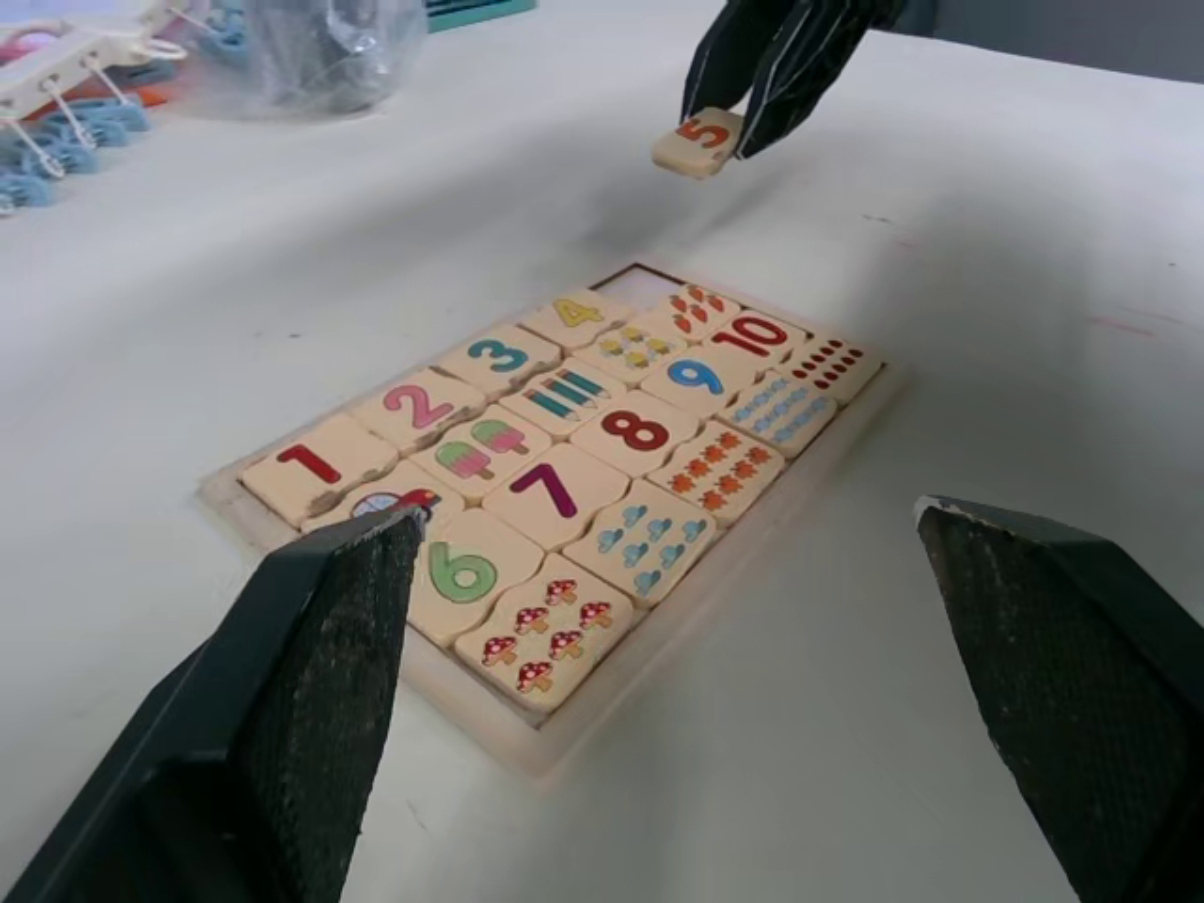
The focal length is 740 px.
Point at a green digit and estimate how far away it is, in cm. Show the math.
Pixel: (444, 569)
Opposite edges: (429, 564), (491, 588)
Apparent size = √((491 - 429)² + (588 - 564)²) = 66 px
Real size ≈ 1.7 cm
Depth = focal length × real size / apparent size = 740 × 1.7 / 66 = 19.1 cm
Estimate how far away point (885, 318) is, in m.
0.298
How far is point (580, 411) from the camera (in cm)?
23.5
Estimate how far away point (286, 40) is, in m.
0.424
